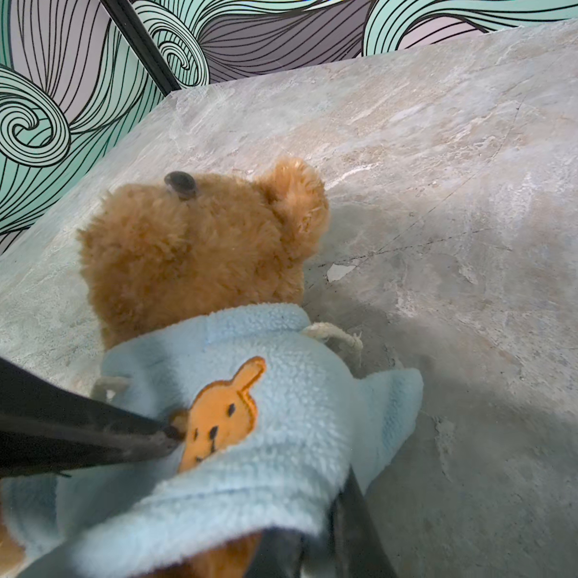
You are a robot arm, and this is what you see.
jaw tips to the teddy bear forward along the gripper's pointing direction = 7.0 cm
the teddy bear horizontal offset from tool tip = left: 4.9 cm
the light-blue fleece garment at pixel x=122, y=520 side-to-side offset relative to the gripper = left: 4.3 cm
